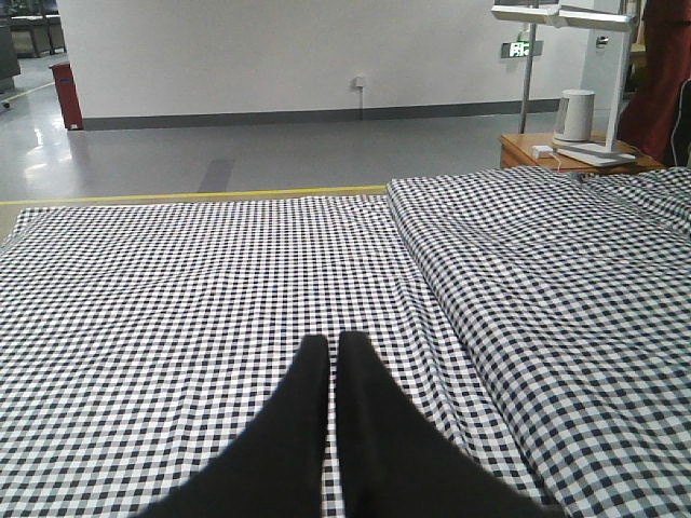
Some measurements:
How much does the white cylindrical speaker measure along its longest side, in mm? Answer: 181
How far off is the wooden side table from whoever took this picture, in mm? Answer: 1953
